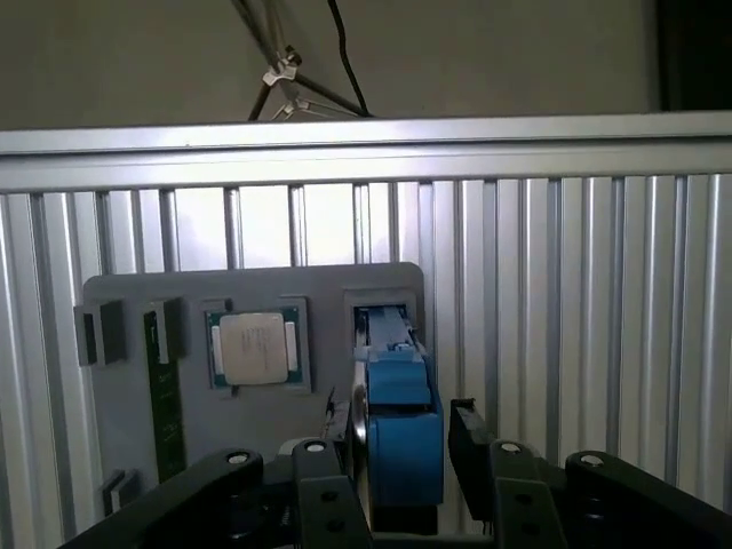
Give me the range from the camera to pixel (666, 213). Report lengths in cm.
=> 28.2 cm
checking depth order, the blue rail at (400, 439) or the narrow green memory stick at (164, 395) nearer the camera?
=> the blue rail
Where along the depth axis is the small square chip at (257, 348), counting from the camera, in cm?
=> 26.1 cm
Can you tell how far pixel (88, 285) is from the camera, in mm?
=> 269 mm
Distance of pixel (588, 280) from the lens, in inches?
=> 11.2 in
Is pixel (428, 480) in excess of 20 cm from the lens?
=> no
